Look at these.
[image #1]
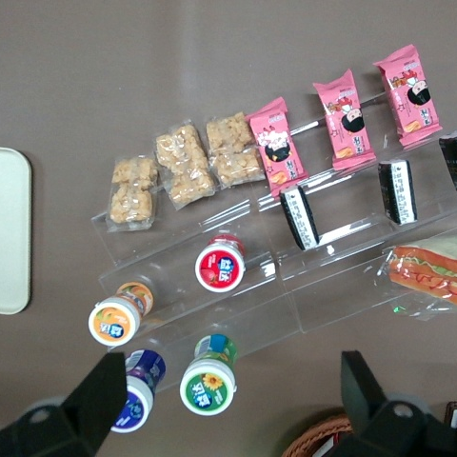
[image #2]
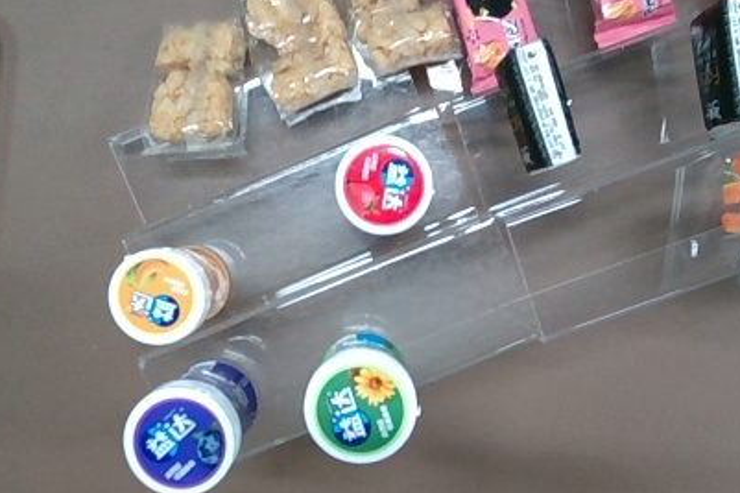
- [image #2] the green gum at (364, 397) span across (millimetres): 56
